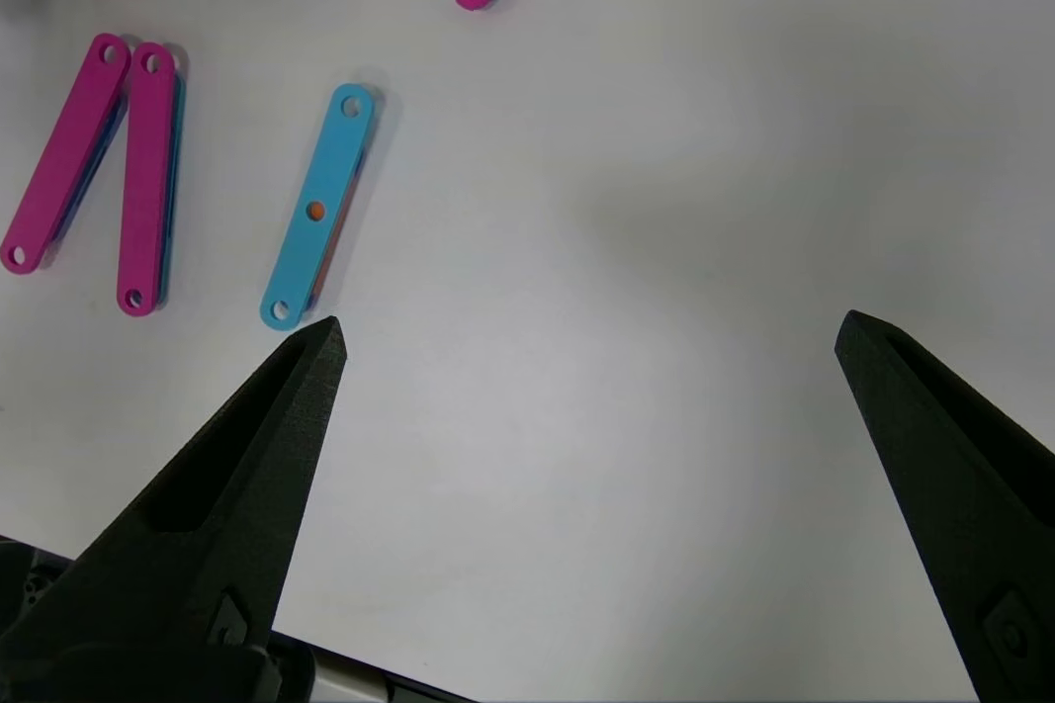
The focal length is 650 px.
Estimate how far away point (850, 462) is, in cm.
29.6
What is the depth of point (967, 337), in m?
0.282
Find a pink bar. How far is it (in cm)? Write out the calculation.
Pixel: (152, 92)
Edges: (137, 316), (156, 43)
Span in pixels = sqrt((156 - 137)**2 + (316 - 43)**2) = 274 px
Real span ~ 12.9 cm
Distance from the camera = focal length * real span / span in pixels = 650 * 12.9 / 274 = 30.6 cm
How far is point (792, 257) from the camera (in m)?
0.287
